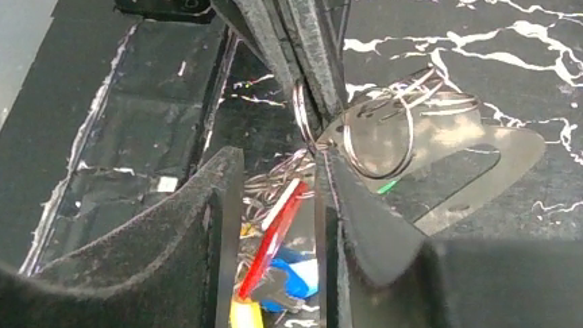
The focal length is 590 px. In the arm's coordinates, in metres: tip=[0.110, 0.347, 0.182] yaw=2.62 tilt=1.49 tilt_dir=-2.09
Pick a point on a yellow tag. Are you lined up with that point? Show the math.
Yellow tag: at (247, 325)
Where the gripper would land if it went straight down: (305, 322)
Error right in the image ≈ -0.027 m
Error up in the image ≈ -0.004 m
Image right, in the arm's axes = (cos(yaw), sin(yaw)) = (cos(2.62), sin(2.62)) = (-0.867, 0.498)
Image up, in the arm's axes = (-sin(yaw), cos(yaw)) = (-0.498, -0.867)
Move = error right × image right + error up × image up = -0.027 × (-0.867, 0.498) + (-0.004) × (-0.498, -0.867) = (0.025, -0.010) m
Goal = tip + move = (0.110, 0.347) + (0.025, -0.010) = (0.135, 0.337) m
Length of the move = √(0.025² + (-0.010)²) = 0.027 m
Lined up (within 0.02 m)? 0.027 ≥ 0.02, so no
